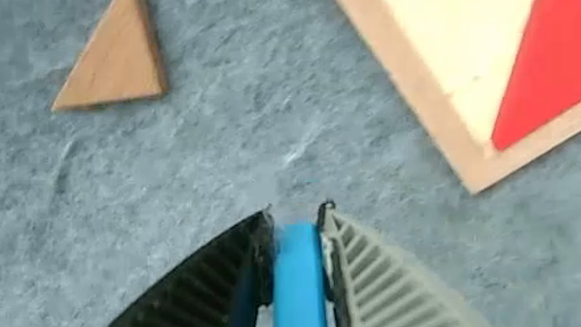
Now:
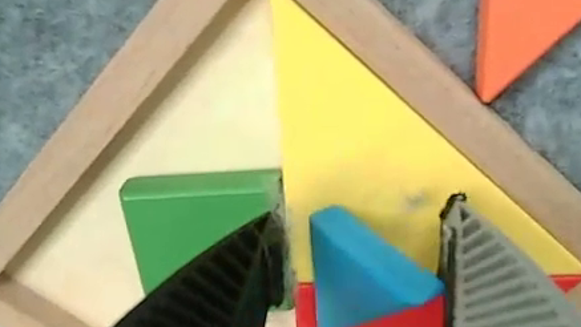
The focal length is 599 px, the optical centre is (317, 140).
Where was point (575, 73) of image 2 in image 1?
out of view
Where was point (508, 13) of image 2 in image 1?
out of view
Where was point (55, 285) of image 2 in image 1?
out of view
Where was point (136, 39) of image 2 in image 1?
out of view
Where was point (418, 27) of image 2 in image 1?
out of view
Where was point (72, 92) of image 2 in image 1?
out of view
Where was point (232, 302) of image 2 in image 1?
on the gripper
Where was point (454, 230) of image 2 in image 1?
on the gripper
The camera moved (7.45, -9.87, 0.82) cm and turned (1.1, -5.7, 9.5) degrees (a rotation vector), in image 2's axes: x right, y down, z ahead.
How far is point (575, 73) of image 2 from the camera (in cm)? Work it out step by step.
Match in image 1: out of view, so can't triangulate
Depth ≈ 12.8 cm
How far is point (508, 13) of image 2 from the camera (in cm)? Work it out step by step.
Match in image 1: out of view, so can't triangulate
Depth ≈ 11.4 cm
